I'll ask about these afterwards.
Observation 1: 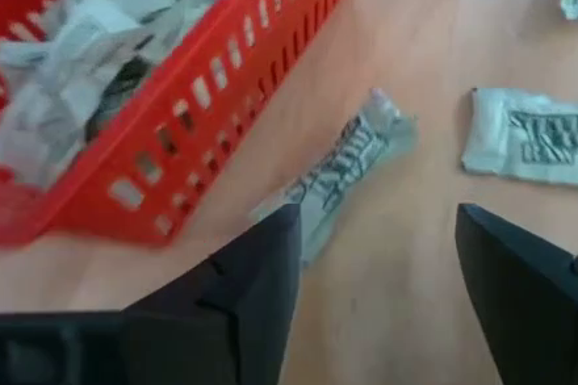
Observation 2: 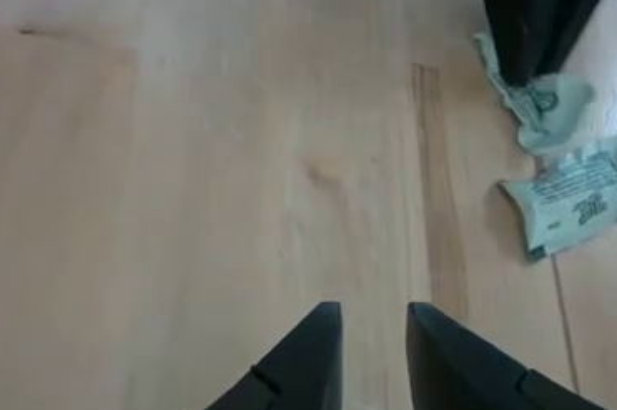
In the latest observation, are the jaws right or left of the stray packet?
left
